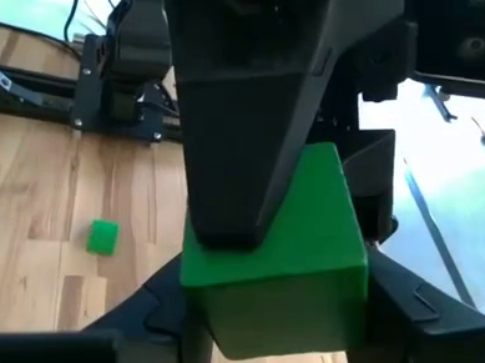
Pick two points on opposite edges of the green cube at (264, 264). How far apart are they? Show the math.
Real size ≈ 3.1 cm
Opposite edges: (184, 288), (362, 237)
Size in the image = √((362 − 184)² + (288 − 237)²) = 185 px
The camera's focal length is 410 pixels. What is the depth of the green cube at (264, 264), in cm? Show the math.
Distance from the camera = focal length × real size ÷ size in the image = 410 × 3.1 ÷ 185 = 6.9 cm
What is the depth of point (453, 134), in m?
2.918
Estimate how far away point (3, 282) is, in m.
0.407
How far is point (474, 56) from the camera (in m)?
0.135
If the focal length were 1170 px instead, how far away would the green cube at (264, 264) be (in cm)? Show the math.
Distance from the camera = focal length × real size ÷ size in the image = 1170 × 3.1 ÷ 185 = 19.6 cm
